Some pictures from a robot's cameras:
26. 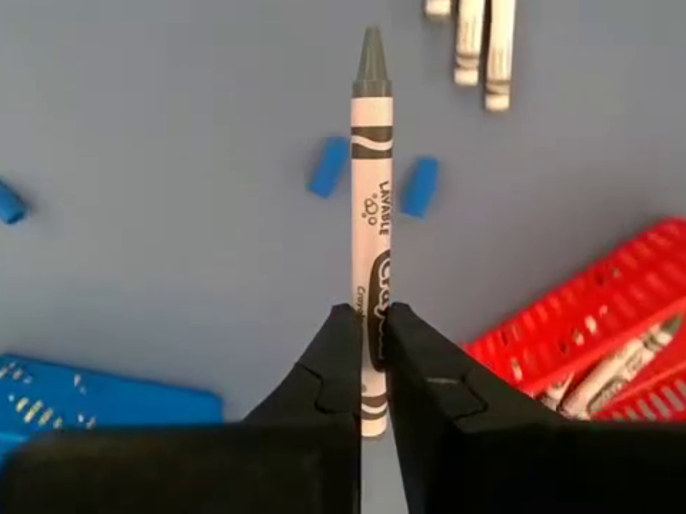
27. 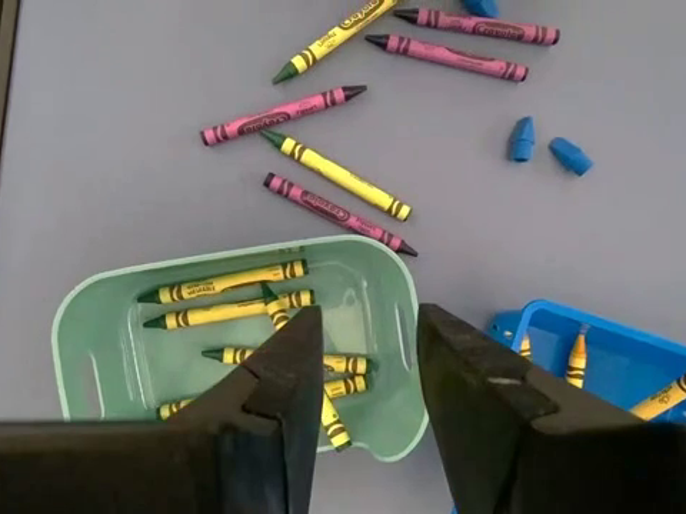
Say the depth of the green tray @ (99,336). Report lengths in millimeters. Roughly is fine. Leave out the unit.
221
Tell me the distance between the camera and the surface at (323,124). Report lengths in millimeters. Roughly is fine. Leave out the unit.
255
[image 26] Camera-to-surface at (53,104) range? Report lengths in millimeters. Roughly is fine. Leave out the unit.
184
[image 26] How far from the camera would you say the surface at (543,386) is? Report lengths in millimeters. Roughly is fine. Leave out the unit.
184
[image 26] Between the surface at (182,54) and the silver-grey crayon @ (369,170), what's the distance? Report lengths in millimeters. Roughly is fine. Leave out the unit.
124
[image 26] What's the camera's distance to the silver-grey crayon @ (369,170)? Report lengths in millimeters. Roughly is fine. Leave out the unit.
92
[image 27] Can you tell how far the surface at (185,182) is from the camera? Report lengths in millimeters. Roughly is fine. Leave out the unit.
249
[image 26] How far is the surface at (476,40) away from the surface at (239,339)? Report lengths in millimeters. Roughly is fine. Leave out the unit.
174
